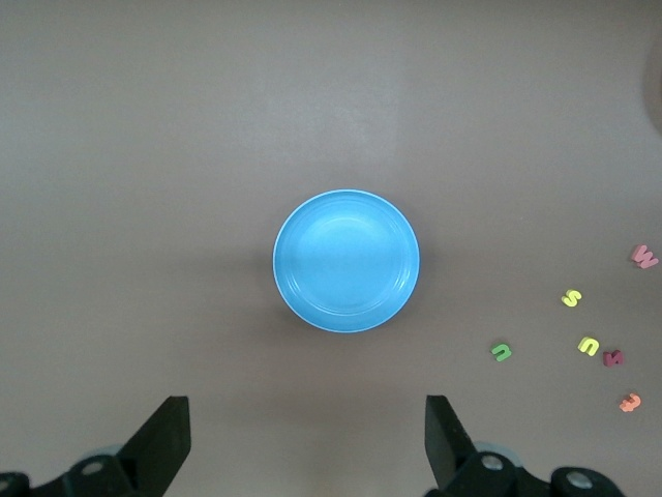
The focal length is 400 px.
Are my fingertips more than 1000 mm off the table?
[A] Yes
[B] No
[B]
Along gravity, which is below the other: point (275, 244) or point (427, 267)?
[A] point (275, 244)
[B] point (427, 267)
[B]
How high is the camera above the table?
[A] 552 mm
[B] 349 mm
[A]
